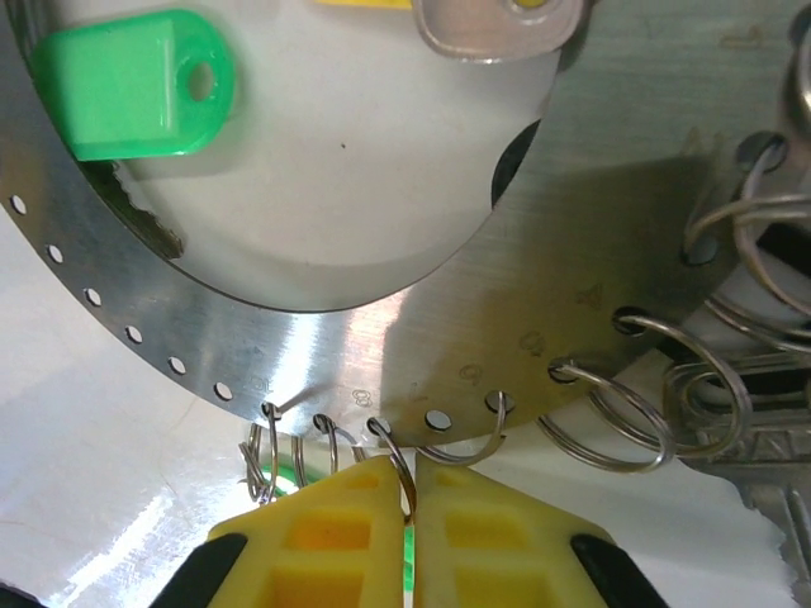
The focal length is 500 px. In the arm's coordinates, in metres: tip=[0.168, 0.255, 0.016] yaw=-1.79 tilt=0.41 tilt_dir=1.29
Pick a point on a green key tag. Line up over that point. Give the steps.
Green key tag: pixel (136, 88)
Spot straight below the gripper: (420, 465)
Error right in the picture ~ -0.044 m
Error up in the picture ~ 0.068 m
Picture right, in the arm's axes = (cos(yaw), sin(yaw)) = (cos(-1.79), sin(-1.79)) = (-0.217, -0.976)
Picture up, in the arm's axes = (-sin(yaw), cos(yaw)) = (0.976, -0.217)
Move = error right * picture right + error up * picture up = -0.044 * (-0.217, -0.976) + 0.068 * (0.976, -0.217) = (0.076, 0.028) m
New position = tip + move = (0.168, 0.255) + (0.076, 0.028) = (0.244, 0.283) m
Length of the move = sqrt(0.076**2 + 0.028**2) = 0.081 m
Lined up already (within 0.02 m)? 0.081 >= 0.02, so no
